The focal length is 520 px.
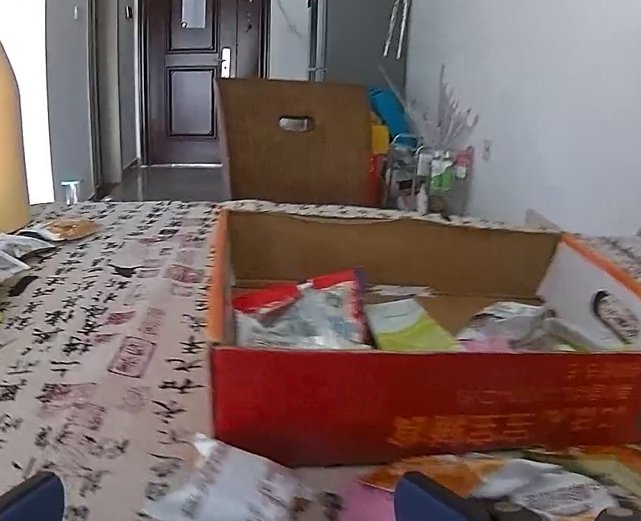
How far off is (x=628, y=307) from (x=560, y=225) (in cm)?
124.4

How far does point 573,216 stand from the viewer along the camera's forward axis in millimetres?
1429

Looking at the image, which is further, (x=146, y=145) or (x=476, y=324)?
(x=146, y=145)

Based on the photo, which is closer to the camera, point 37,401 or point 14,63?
point 37,401

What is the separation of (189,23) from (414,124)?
2760 mm

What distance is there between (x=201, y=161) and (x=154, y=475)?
185.43 inches

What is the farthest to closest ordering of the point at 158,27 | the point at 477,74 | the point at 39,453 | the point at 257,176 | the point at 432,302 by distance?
1. the point at 158,27
2. the point at 477,74
3. the point at 257,176
4. the point at 432,302
5. the point at 39,453

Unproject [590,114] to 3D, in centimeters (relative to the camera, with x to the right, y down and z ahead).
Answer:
(79.1, -44.6, 132.7)

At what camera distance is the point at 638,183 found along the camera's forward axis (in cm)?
113.3

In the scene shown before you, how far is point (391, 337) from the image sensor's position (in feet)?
1.06

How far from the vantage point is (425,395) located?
0.24 metres

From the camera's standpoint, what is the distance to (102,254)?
49.6cm

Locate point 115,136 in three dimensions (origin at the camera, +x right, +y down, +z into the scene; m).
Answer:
(-1.542, -1.010, 3.761)

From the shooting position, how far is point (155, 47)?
14.250ft

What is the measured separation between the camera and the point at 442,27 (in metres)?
2.42

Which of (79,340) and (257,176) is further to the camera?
(257,176)

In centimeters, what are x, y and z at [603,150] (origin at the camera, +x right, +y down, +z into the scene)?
(79.3, -33.1, 127.8)

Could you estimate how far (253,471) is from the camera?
20.0cm

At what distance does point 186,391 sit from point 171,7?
188.40 inches

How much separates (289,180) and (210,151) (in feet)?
12.09

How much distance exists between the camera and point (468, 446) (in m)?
0.26

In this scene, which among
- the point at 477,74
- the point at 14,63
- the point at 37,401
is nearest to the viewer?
the point at 37,401

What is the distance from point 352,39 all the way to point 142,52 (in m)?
2.33
